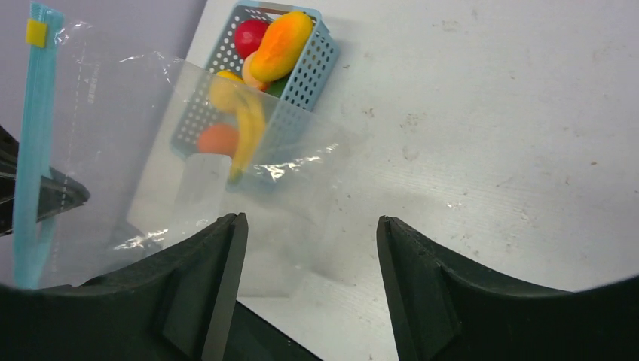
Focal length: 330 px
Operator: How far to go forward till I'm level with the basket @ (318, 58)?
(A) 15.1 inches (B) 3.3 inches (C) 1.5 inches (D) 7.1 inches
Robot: (A)
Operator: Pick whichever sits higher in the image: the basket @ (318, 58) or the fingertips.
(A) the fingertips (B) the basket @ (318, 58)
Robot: (B)
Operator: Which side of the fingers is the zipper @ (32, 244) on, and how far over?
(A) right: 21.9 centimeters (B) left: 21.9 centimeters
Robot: (B)
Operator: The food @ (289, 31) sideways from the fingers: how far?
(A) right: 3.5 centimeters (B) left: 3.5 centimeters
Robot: (B)
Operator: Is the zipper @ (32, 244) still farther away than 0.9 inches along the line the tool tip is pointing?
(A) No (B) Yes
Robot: (B)
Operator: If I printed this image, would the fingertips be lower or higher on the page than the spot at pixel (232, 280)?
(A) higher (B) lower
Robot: (A)
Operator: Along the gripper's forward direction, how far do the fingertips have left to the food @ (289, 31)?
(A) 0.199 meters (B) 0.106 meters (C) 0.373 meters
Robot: (C)
